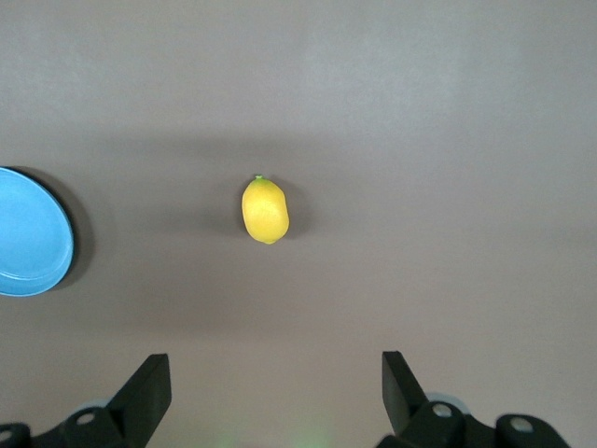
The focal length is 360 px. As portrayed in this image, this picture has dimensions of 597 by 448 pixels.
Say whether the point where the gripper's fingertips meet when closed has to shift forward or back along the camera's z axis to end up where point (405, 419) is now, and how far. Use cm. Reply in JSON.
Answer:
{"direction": "back", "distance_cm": 4.8}

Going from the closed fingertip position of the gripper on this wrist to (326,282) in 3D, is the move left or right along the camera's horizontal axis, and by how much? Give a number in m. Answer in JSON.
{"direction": "right", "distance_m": 0.051}

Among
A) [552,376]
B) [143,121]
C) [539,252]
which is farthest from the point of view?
[552,376]

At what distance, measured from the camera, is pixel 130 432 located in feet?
0.376

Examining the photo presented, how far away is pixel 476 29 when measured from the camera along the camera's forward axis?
44.3 cm

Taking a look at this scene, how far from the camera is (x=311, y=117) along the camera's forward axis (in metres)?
0.479

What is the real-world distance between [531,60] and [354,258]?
1.125ft

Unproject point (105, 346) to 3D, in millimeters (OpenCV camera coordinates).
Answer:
(-324, 202, 596)

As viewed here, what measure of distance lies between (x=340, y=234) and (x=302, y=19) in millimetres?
287

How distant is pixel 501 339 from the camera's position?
1.875ft

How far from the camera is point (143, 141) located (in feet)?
1.621

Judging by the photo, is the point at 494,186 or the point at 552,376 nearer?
the point at 494,186

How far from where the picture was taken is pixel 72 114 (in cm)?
48.6

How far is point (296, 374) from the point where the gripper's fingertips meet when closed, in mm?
478

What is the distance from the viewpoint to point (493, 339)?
0.572 m

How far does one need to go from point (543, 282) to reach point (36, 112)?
30.13 inches

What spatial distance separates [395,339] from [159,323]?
1.243ft

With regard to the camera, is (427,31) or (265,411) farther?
(265,411)

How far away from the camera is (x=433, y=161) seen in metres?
0.492

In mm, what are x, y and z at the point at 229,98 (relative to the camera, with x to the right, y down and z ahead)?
(-95, -168, 475)

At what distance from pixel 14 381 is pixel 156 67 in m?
0.589

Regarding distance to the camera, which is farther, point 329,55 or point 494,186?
point 494,186

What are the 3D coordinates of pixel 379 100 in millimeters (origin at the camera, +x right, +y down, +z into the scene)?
(103, -164, 471)

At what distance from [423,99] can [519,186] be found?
183mm

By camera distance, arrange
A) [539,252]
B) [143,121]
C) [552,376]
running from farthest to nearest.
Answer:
1. [552,376]
2. [539,252]
3. [143,121]

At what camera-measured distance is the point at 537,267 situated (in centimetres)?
53.3

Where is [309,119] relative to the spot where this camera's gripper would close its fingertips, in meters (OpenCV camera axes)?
(0.022, -0.201, 0.316)
